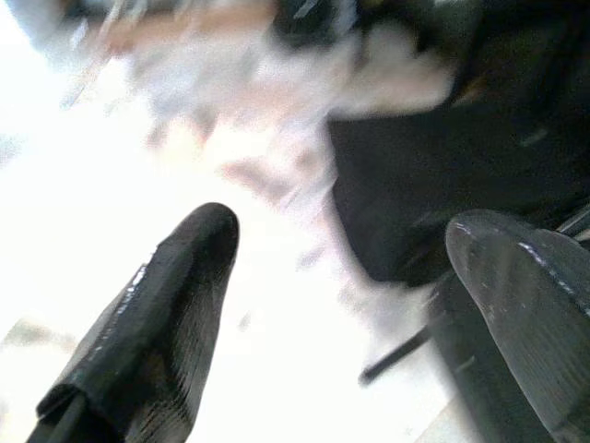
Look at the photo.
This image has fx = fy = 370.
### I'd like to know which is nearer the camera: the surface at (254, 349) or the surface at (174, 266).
surface at (174, 266)

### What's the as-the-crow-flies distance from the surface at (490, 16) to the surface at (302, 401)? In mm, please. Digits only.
941

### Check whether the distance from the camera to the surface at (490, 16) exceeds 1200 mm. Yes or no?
no

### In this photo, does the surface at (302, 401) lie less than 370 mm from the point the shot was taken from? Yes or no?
no

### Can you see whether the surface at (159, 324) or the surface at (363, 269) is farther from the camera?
surface at (363, 269)

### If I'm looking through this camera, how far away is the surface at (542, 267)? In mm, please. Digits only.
67

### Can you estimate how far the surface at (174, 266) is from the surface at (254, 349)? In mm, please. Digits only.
783

